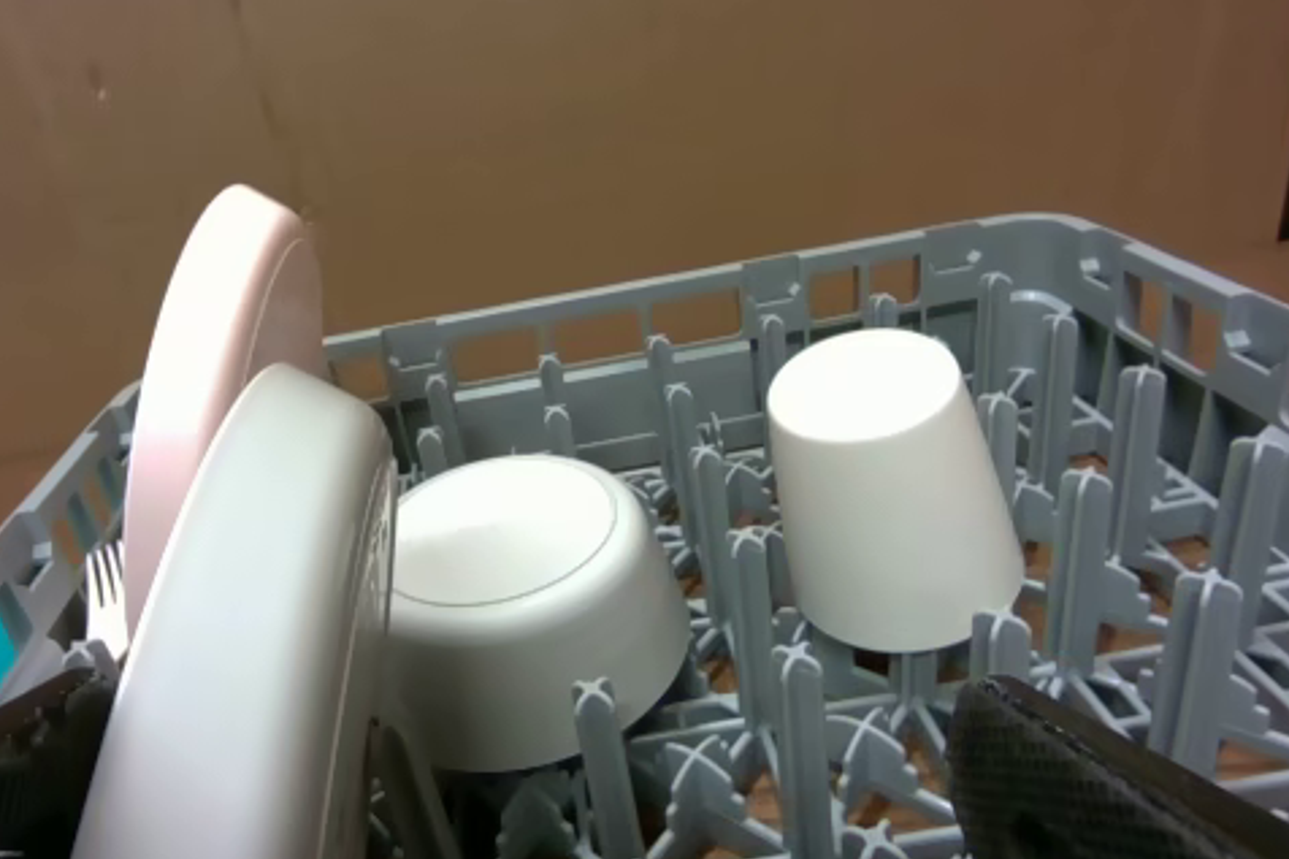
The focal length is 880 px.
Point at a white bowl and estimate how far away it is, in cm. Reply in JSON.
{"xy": [534, 605], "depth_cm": 25.2}
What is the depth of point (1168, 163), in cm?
58.7
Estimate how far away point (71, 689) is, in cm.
8.6
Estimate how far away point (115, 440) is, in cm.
41.8
